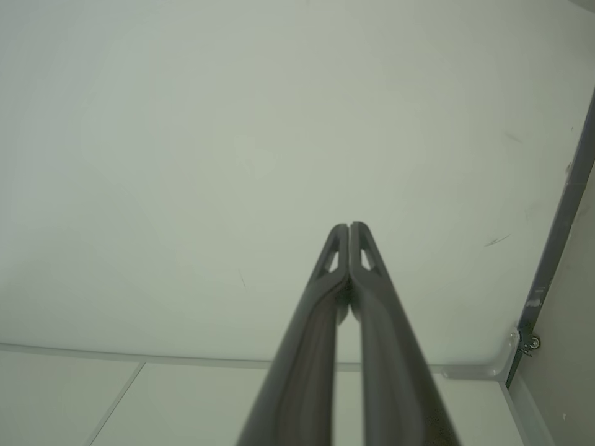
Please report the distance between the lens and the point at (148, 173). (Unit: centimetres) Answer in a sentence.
The point at (148, 173) lies at roughly 77.6 centimetres from the camera.
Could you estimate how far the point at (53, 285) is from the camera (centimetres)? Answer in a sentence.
The point at (53, 285) is at a depth of 102.2 centimetres.
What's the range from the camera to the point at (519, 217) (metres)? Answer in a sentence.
The point at (519, 217) is at a depth of 0.687 metres.
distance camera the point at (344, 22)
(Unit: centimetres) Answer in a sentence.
The camera is separated from the point at (344, 22) by 56.1 centimetres.
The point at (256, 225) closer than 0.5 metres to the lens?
nope
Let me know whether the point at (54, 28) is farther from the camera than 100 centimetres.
nope
